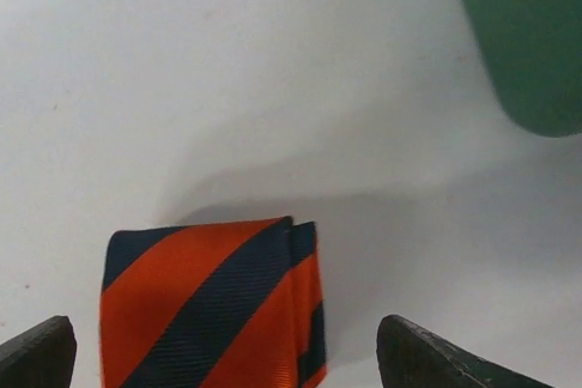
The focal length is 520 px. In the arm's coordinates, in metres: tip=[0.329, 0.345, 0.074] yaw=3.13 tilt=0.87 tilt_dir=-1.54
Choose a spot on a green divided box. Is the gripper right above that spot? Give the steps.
Green divided box: pixel (581, 79)
Going straight down, the gripper lands at: (223, 322)
Error right in the picture ≈ 0.106 m
Error up in the picture ≈ 0.071 m
Picture right, in the arm's axes = (cos(yaw), sin(yaw)) = (cos(3.13), sin(3.13)) = (-1.000, 0.012)
Picture up, in the arm's axes = (-sin(yaw), cos(yaw)) = (-0.012, -1.000)
Move = error right × picture right + error up × picture up = 0.106 × (-1.000, 0.012) + 0.071 × (-0.012, -1.000) = (-0.107, -0.070) m
New position = tip + move = (0.329, 0.345) + (-0.107, -0.070) = (0.222, 0.275) m
Distance to move = √((-0.107)² + (-0.070)²) = 0.128 m
Lined up (within 0.02 m)? 0.128 ≥ 0.02, so no
